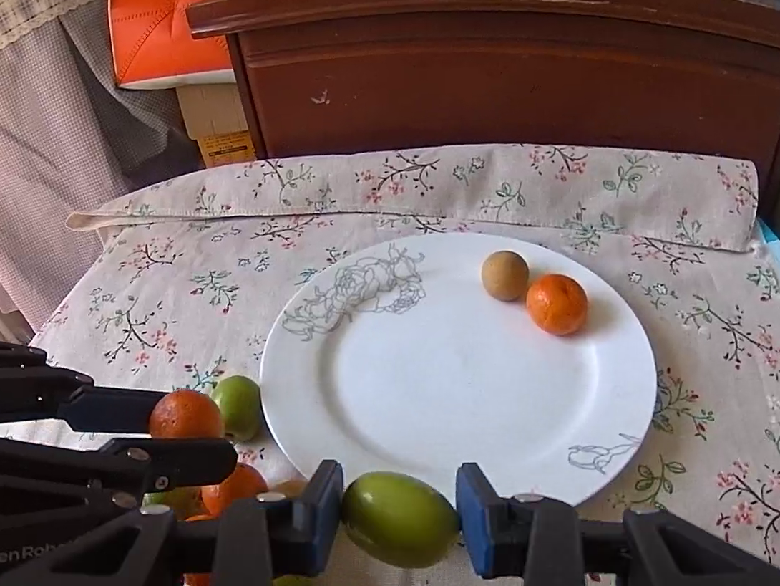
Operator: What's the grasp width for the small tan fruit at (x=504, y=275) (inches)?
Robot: roughly 1.1 in
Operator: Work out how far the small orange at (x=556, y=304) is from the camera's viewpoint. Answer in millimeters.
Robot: roughly 268 mm
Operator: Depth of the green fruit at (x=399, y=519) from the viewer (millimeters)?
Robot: roughly 127 mm
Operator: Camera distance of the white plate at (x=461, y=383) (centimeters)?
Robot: roughly 26.8 cm
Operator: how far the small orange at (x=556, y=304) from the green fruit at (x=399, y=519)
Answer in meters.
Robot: roughly 0.176 m
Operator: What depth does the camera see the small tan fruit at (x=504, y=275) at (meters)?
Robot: roughly 0.293 m
